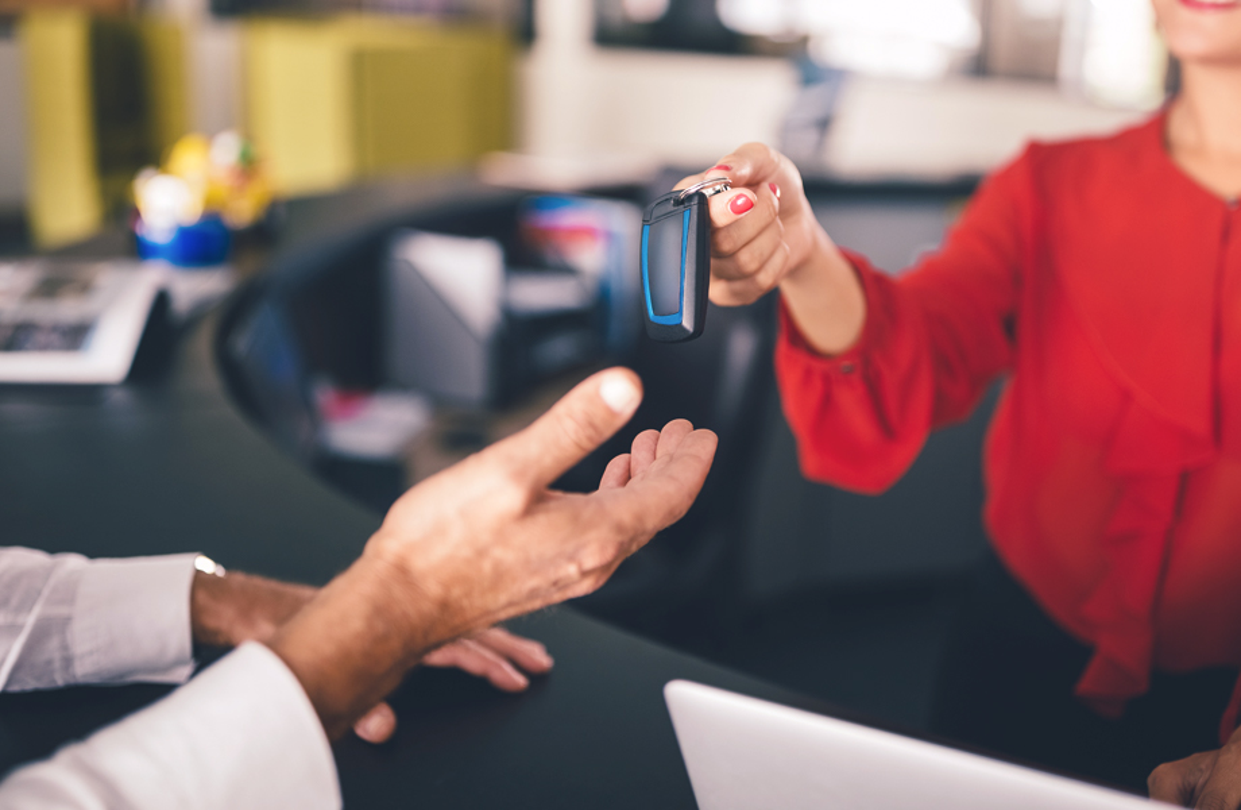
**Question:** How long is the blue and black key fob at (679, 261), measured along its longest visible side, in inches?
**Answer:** 3.1 in.

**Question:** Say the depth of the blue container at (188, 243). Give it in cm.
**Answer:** 141.4 cm.

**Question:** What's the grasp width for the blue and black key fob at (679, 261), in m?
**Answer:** 0.034 m.

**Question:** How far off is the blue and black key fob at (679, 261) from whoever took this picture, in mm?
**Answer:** 645 mm.

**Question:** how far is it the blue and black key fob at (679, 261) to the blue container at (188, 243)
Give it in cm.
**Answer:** 92.9 cm.

